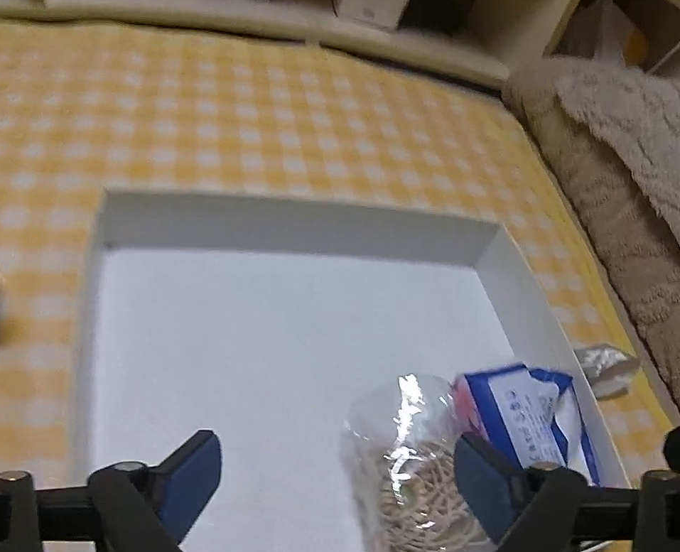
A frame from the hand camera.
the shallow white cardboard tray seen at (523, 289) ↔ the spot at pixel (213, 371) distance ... 24.8 centimeters
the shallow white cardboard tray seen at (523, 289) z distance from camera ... 40.8 centimeters
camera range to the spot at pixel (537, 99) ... 65.5 centimeters
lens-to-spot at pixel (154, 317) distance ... 32.9 centimeters
